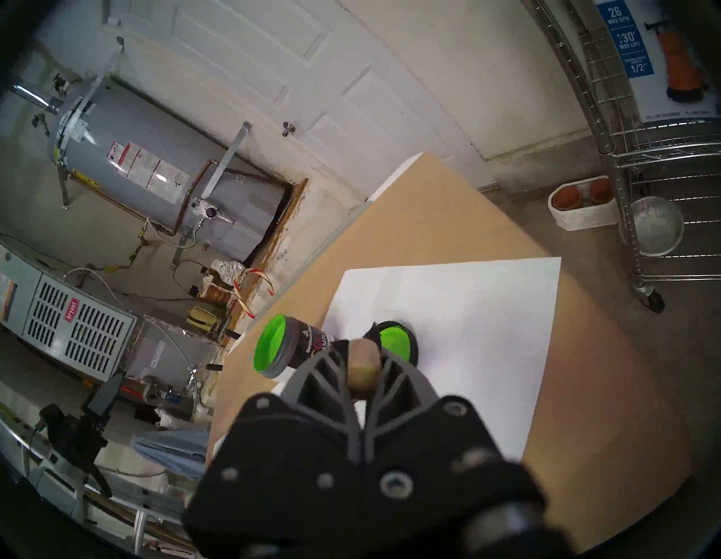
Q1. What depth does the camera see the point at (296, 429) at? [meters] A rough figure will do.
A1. 0.07 meters.

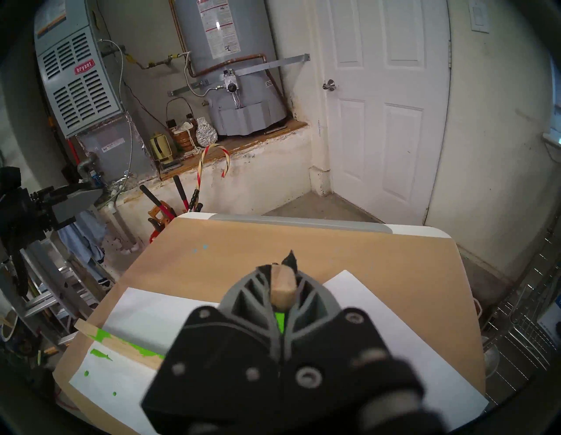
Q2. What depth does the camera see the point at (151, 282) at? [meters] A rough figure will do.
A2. 0.40 meters.

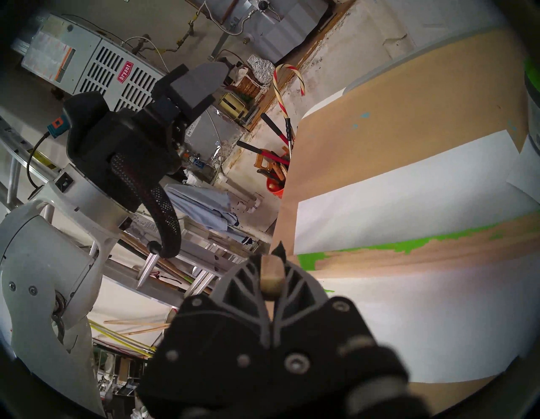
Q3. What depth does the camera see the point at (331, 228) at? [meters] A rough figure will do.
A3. 0.26 meters.

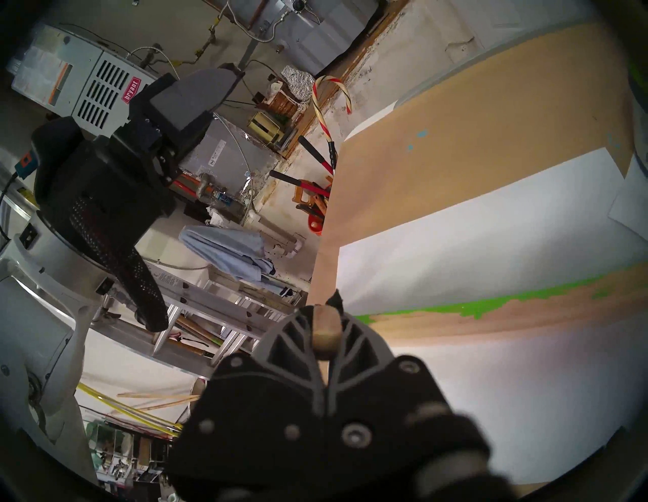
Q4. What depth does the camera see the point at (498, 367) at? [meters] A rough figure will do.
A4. 0.14 meters.

